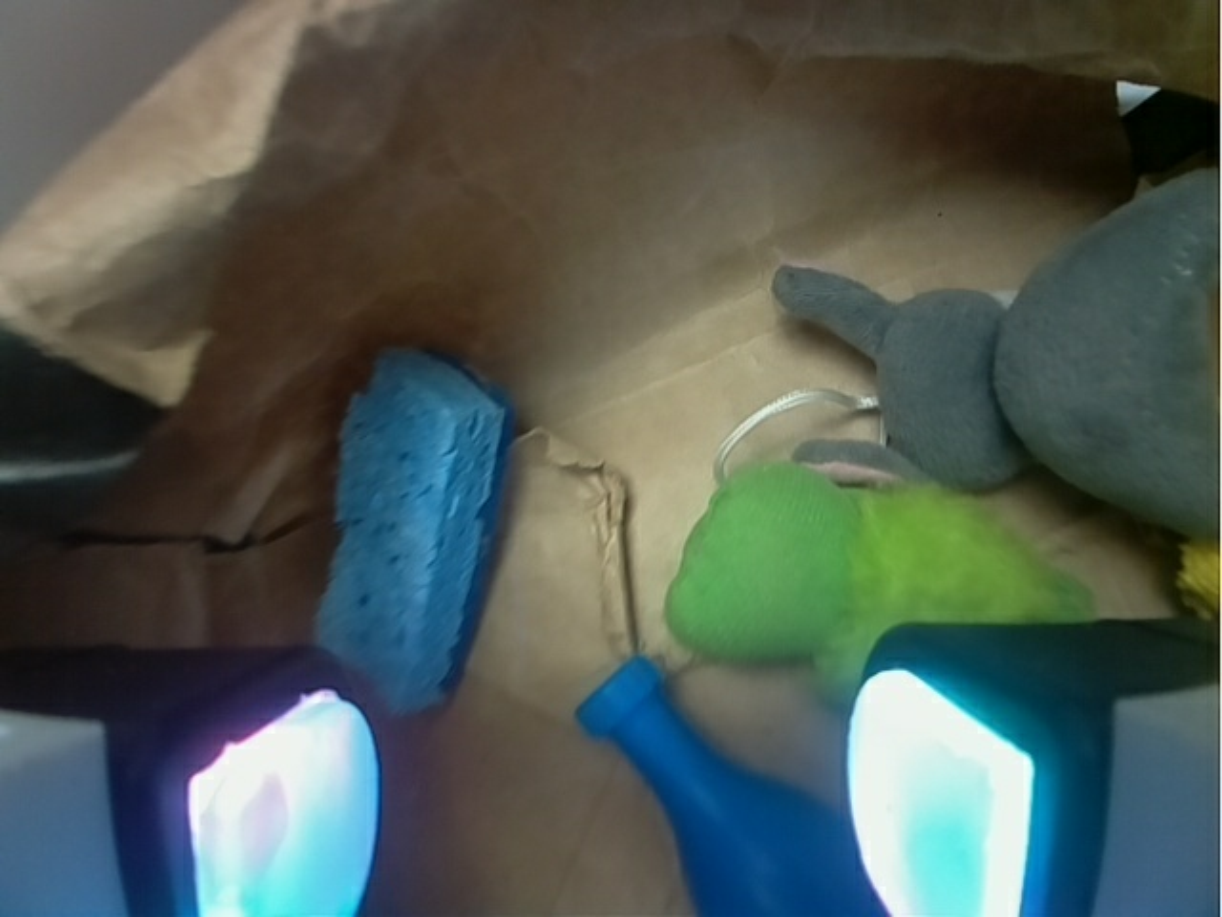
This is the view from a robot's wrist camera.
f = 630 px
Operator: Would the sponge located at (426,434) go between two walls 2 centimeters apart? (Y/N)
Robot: N
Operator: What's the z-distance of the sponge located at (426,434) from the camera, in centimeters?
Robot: 12.5 centimeters
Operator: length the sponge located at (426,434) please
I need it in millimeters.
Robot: 70 millimeters
